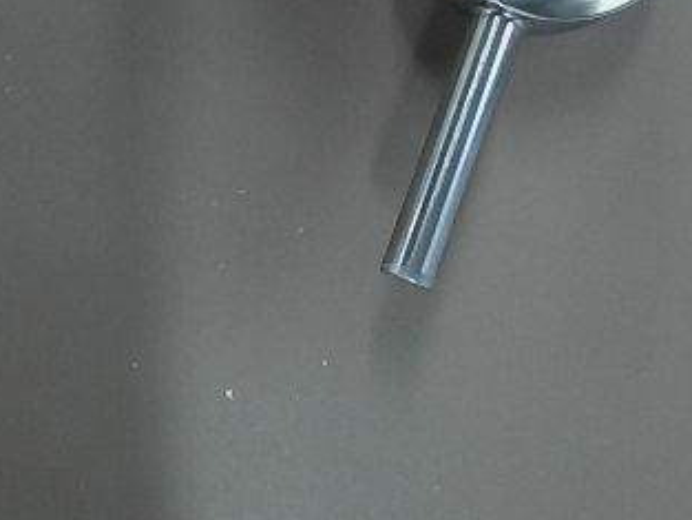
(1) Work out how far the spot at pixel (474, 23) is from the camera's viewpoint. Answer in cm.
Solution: about 33.9 cm
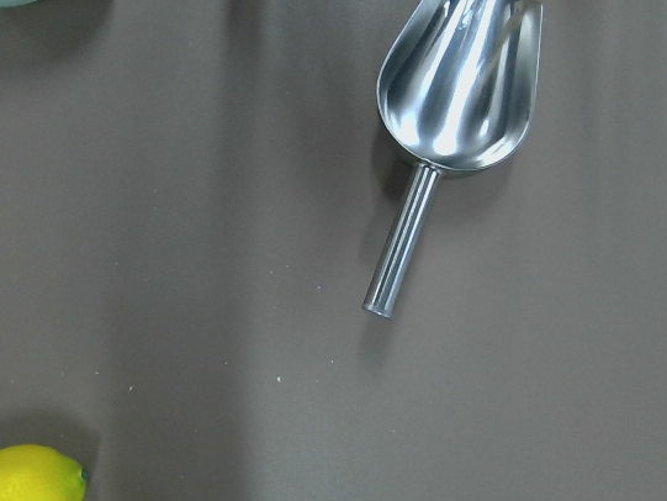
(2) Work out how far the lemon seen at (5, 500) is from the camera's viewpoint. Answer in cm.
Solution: about 31.2 cm
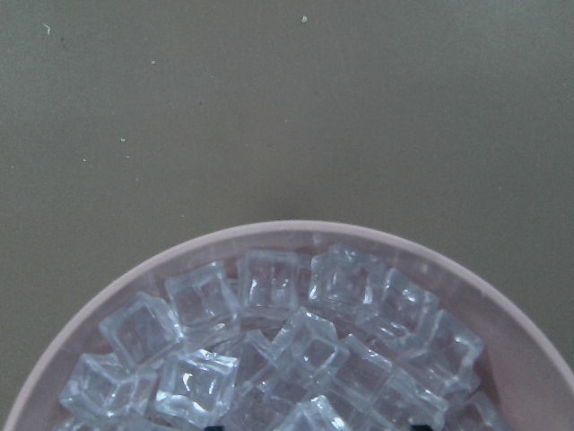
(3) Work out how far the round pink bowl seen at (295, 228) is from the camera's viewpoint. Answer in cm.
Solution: about 14.2 cm
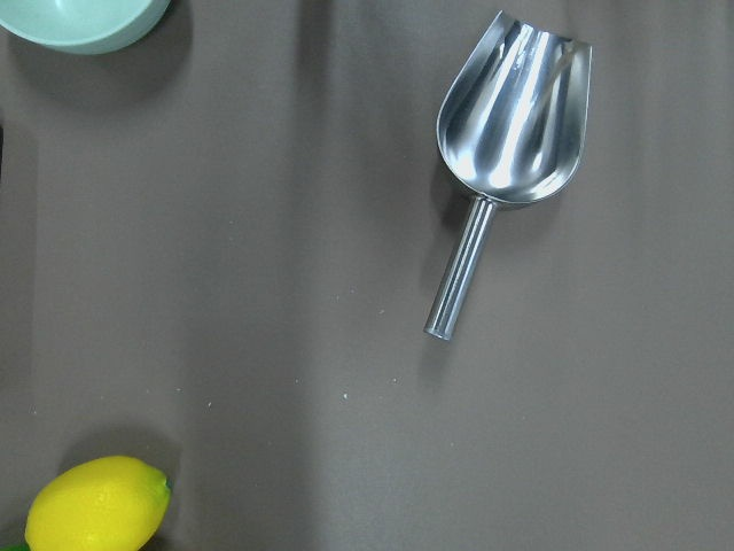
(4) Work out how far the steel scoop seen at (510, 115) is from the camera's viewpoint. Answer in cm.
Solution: about 36.8 cm
